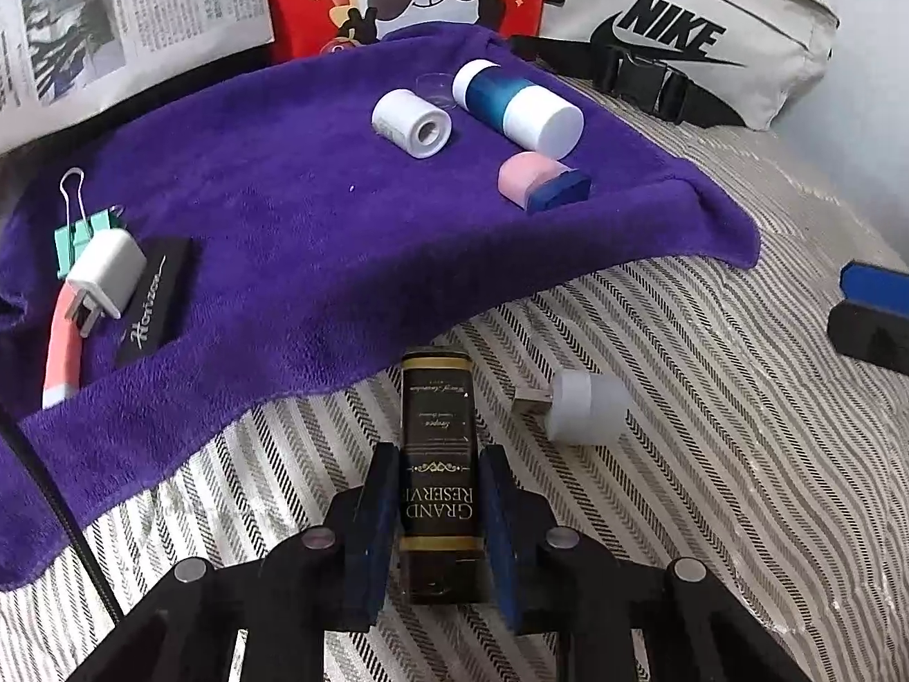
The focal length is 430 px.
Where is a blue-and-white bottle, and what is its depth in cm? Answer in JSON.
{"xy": [517, 107], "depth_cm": 18.9}
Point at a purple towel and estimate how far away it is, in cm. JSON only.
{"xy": [306, 229], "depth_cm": 17.4}
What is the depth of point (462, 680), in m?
0.092
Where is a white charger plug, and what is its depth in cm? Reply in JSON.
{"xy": [105, 277], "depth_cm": 13.3}
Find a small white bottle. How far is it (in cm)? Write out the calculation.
Position in the image: (586, 407)
Opposite edges: (565, 443), (577, 369)
Apparent span = √((577 - 565)² + (443 - 369)²) = 75 px
Physical span ≈ 2.2 cm
Depth = focal length · physical span / apparent span = 430 · 2.2 / 75 = 12.6 cm
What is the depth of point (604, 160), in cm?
19.2
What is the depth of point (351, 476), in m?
0.124
